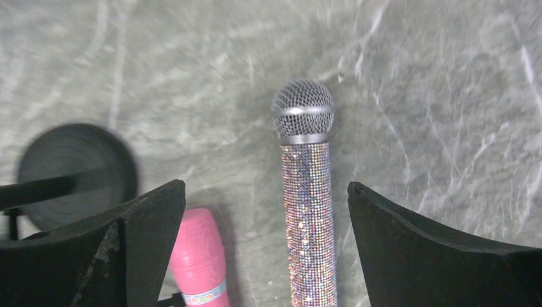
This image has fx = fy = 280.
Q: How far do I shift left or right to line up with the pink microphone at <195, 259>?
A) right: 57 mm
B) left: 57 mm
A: B
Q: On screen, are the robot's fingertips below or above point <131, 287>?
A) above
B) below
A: A
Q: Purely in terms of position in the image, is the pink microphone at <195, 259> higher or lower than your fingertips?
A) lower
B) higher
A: A
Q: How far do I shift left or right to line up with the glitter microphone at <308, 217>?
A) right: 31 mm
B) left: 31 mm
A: A
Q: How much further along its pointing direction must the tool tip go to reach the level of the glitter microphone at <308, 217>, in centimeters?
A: 1.8 cm
